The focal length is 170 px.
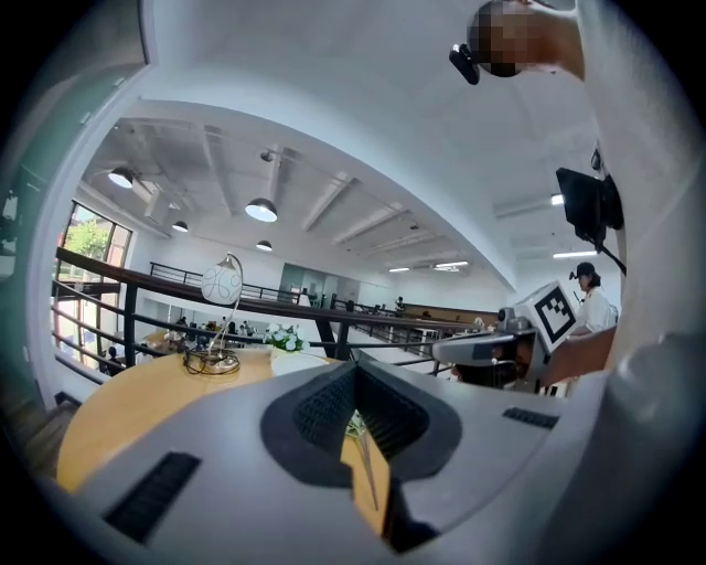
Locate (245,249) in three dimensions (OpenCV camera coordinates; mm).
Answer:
(-3611, -1107, 4962)

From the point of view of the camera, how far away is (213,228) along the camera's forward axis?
4.356m

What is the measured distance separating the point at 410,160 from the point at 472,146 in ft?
4.785

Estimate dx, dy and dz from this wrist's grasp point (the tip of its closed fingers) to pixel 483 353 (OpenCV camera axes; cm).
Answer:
(14.6, 3.0, 4.9)

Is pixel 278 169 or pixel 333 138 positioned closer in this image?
pixel 333 138

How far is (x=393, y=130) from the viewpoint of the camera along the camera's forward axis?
1351mm

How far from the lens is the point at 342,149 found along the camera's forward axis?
1.014 metres

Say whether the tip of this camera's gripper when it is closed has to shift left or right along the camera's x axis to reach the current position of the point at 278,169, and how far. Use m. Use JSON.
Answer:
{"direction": "left", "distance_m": 1.452}

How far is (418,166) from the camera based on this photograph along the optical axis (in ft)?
4.824

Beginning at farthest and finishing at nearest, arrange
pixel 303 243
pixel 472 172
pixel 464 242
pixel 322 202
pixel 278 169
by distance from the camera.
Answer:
pixel 303 243, pixel 322 202, pixel 278 169, pixel 472 172, pixel 464 242

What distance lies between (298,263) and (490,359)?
19.720 feet

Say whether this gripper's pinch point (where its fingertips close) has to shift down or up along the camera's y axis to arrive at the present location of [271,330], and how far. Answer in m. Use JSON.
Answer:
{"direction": "down", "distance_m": 0.135}

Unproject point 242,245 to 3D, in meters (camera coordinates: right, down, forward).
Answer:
(-3.700, -1.248, 4.883)

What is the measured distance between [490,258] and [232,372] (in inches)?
134.11

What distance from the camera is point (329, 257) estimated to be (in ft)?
20.387

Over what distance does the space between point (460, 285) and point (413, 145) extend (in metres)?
5.076

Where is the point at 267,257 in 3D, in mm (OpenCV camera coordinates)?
(-2963, -874, 5352)

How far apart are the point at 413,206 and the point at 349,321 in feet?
4.106

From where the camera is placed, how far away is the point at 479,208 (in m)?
2.304

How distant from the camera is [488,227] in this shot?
8.149ft

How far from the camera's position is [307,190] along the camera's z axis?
148.60 inches

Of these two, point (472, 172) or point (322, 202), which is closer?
point (472, 172)

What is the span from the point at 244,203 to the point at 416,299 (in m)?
6.717

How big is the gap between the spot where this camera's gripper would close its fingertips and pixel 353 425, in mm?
312

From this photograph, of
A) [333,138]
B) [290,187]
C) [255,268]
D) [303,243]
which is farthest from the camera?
[303,243]

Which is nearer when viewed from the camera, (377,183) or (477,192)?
(377,183)

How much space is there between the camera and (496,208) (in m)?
2.726
